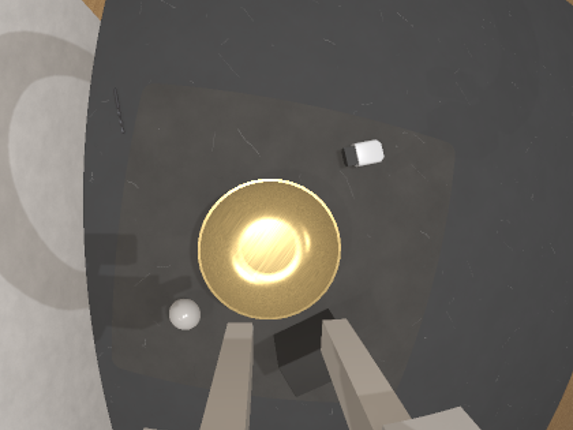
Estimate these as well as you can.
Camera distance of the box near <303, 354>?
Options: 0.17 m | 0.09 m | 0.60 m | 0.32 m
0.32 m
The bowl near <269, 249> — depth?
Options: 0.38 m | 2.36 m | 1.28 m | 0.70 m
0.38 m
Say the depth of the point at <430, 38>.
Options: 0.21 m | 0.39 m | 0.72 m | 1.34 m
0.39 m
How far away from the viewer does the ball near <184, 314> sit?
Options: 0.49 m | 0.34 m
0.34 m
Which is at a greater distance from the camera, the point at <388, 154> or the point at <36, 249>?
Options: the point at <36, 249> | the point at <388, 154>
the point at <36, 249>
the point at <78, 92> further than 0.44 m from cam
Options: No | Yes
Yes
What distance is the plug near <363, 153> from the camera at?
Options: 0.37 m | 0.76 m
0.37 m
